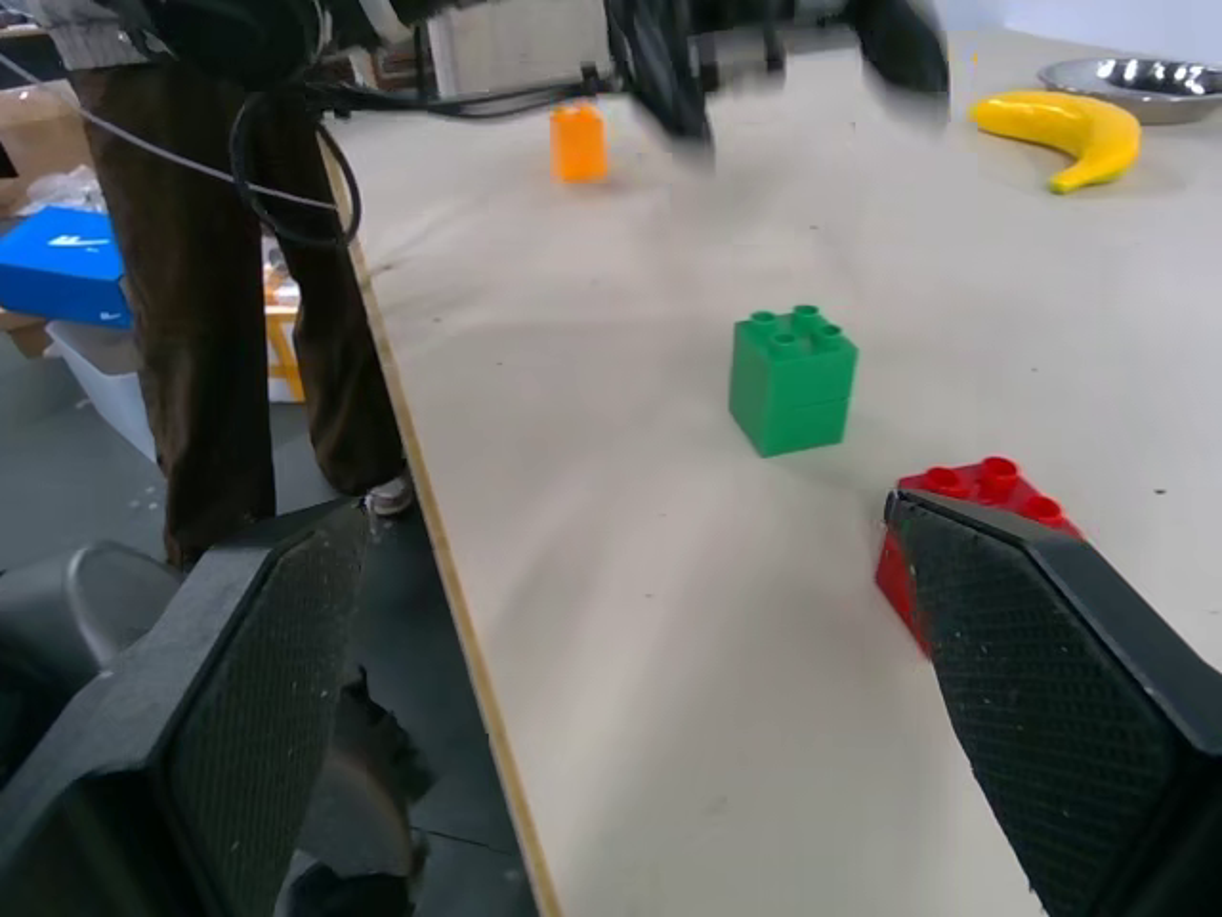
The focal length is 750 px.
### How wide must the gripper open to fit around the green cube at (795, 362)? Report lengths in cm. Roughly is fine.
about 4 cm

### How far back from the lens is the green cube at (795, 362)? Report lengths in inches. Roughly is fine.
about 10 in

